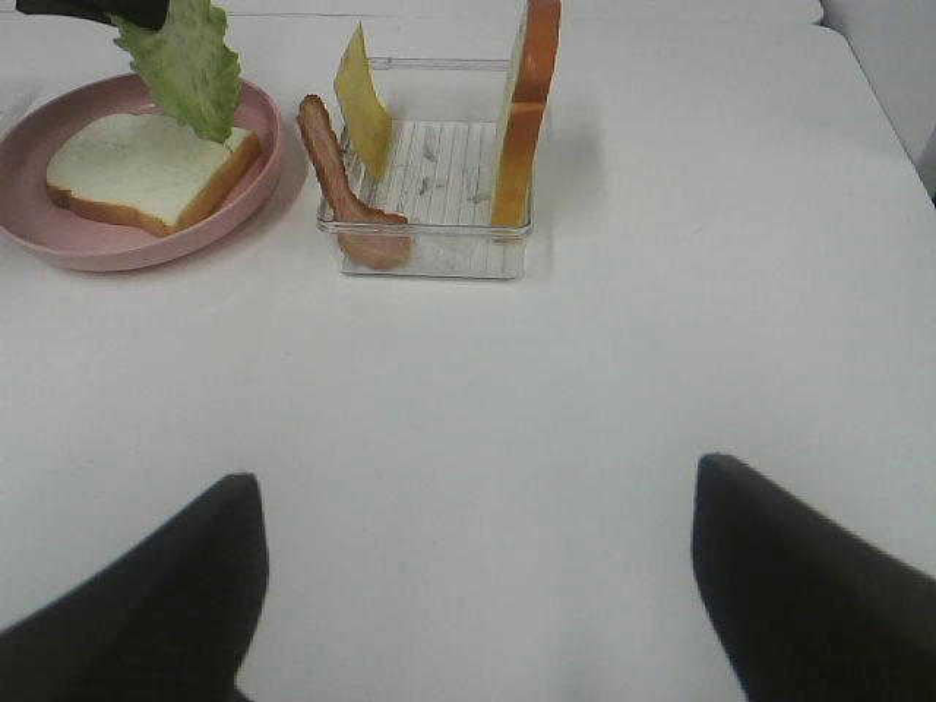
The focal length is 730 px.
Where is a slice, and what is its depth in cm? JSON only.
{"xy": [135, 168], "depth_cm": 51.1}
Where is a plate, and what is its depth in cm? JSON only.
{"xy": [60, 237], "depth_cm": 50.0}
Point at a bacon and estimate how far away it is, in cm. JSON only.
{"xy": [382, 252], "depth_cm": 46.5}
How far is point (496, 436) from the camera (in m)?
0.401
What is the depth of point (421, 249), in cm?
46.3
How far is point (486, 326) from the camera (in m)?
0.452
